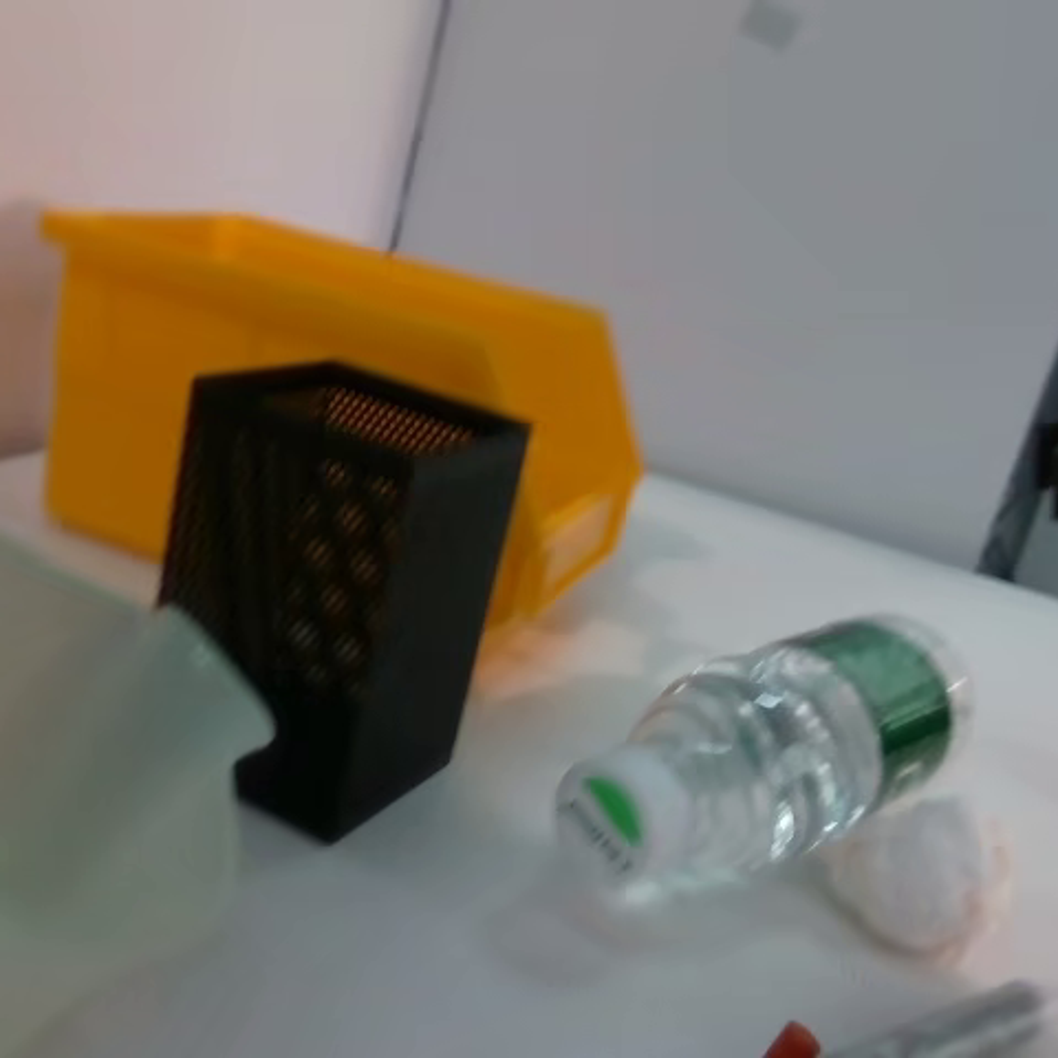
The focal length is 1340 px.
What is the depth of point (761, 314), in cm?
80.1
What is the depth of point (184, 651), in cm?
31.9
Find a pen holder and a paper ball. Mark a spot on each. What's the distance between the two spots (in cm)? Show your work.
Pen holder: pixel (351, 598), depth ≈ 34.3 cm
Paper ball: pixel (920, 867), depth ≈ 36.5 cm
Offset across the image ≈ 16.9 cm
Depth offset = 36.5 − 34.3 = 2.2 cm
Distance = √(offset across the image² + depth offset²) = √(16.9² + 2.2²) = 17.0 cm
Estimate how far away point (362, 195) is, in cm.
83.2
